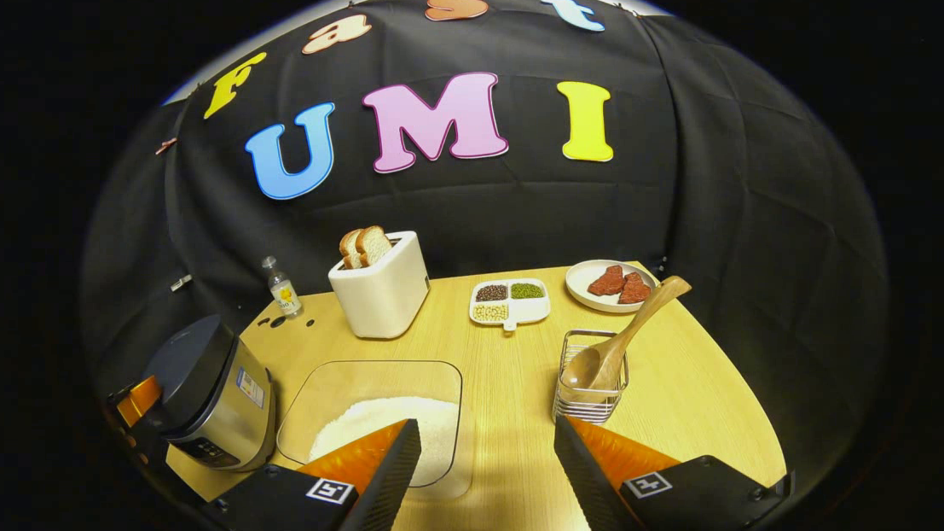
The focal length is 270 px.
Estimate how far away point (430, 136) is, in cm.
56.8
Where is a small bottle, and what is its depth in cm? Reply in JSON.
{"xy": [282, 290], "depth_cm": 58.0}
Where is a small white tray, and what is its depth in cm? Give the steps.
Position in the image: (529, 310)
Edges: (468, 305), (550, 305)
Span in the image = 550 - 468 = 82 px
Actual span ≈ 16.6 cm
Depth = focal length × actual span / span in the image = 270 × 16.6 / 82 = 54.7 cm
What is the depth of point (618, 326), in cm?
45.2
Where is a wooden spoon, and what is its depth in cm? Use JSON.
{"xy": [593, 367], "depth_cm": 27.8}
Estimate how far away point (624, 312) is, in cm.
47.2
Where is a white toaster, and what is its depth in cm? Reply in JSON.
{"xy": [381, 290], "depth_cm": 45.2}
